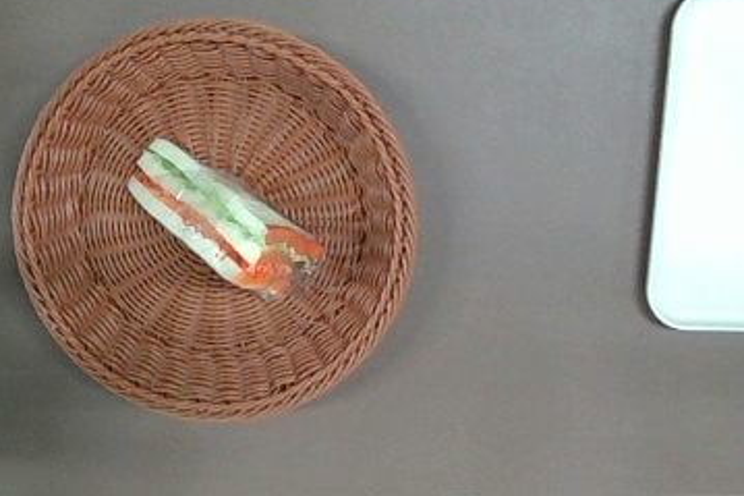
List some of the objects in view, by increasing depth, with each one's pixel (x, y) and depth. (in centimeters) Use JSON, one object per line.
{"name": "wrapped sandwich", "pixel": [235, 233], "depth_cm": 51.7}
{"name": "round wicker basket", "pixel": [123, 299], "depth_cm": 62.9}

